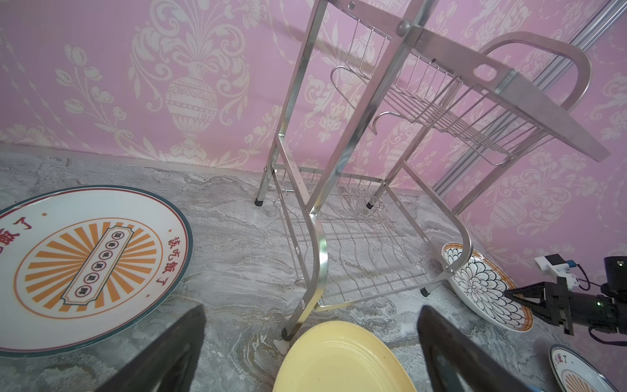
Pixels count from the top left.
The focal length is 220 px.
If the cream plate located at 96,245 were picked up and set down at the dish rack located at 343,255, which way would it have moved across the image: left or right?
Right.
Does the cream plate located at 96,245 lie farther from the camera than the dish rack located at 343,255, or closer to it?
Closer.
